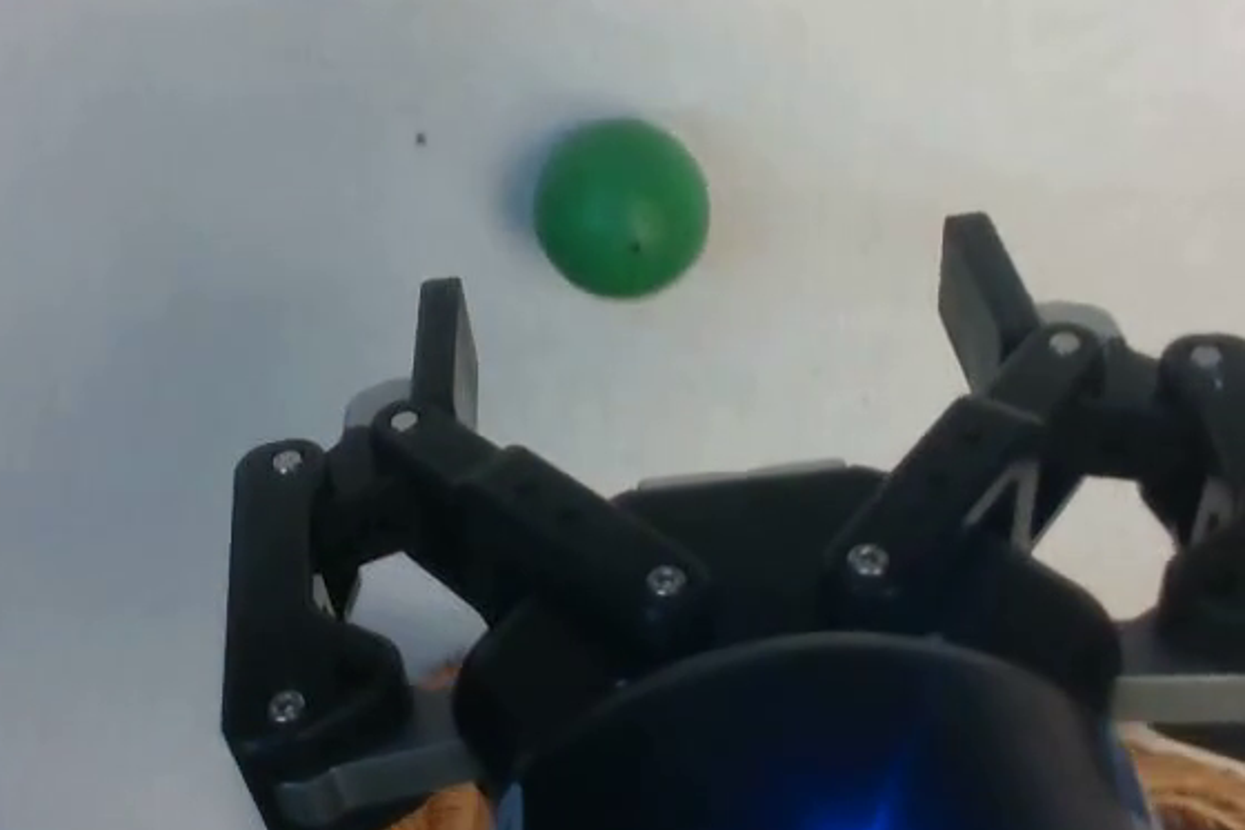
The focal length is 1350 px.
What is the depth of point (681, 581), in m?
0.14
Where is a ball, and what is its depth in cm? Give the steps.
Position in the image: (621, 208)
Endpoints: (620, 119), (620, 297)
Size in pixels = 297 - 119 = 178 px
Real size: about 4.3 cm
Distance = focal length * real size / size in pixels = 1350 * 4.3 / 178 = 32.6 cm
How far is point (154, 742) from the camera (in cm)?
48.8
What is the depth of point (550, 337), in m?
0.39
